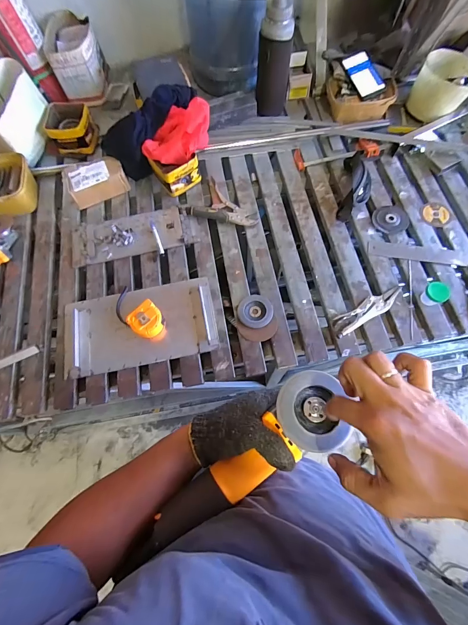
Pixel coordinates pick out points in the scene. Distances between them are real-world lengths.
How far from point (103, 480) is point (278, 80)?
107.4 centimetres

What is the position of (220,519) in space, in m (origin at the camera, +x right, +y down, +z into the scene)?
(-0.015, 0.231, 0.329)

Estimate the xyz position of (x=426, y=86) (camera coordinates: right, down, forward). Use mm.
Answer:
(552, -646, 858)

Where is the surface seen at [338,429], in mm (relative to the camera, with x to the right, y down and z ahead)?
(124, 138, 350)

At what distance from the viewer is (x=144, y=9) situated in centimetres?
98.7

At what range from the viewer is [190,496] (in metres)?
0.36

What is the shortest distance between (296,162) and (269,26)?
1.073 ft

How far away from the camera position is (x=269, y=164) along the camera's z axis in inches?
36.29

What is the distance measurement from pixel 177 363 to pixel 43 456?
1196 millimetres

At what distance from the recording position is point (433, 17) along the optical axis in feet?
2.67

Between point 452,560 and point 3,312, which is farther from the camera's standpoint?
point 452,560

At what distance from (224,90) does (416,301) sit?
35.63 inches

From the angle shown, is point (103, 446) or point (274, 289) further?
point (103, 446)

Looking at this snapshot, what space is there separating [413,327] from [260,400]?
51.5 cm

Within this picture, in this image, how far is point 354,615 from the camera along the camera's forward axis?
0.23 metres

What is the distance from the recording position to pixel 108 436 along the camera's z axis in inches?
57.40

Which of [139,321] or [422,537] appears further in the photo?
[422,537]

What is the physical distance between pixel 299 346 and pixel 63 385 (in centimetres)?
58.1

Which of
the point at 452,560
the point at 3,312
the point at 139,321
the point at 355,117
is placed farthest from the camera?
the point at 452,560

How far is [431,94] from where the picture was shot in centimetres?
85.7

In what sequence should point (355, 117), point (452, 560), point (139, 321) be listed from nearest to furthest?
point (139, 321) < point (355, 117) < point (452, 560)

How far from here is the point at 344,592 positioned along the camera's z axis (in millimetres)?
245

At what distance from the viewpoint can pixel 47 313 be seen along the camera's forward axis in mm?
779
